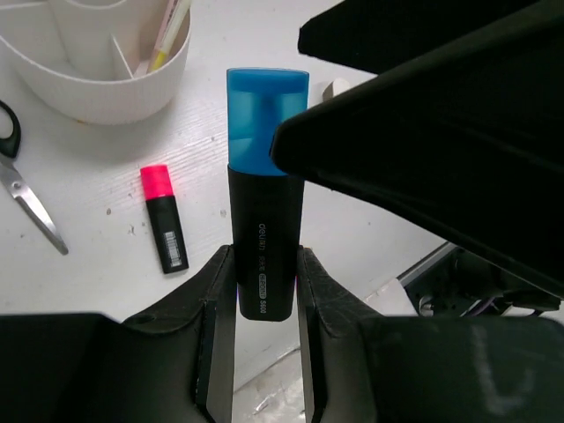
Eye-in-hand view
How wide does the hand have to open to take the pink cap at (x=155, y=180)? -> 2.4 cm.
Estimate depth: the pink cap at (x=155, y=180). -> 32.8 cm.
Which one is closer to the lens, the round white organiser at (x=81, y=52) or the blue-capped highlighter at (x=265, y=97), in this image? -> The blue-capped highlighter.
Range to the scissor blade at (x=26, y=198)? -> 29.8 cm.
